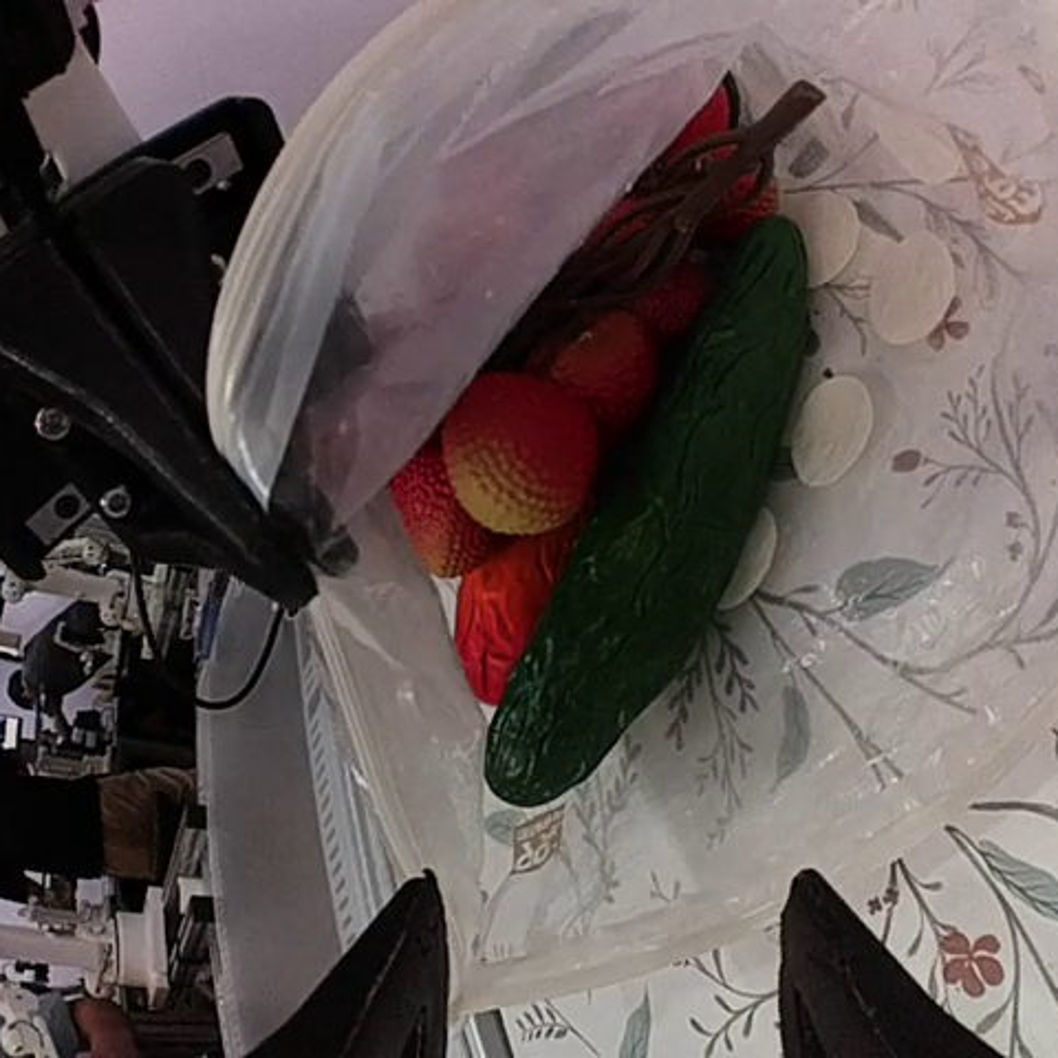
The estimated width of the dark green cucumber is 0.037 meters.
